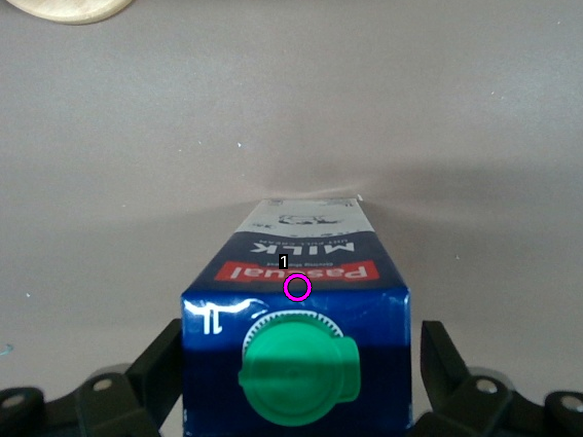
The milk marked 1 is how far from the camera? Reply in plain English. Looking through the camera, the milk marked 1 is about 12.8 centimetres away.
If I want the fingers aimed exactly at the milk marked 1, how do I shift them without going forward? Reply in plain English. To center the milk marked 1 on the tool axis, the gripper moves 0.1 centimetres to the left and 3.5 centimetres up.
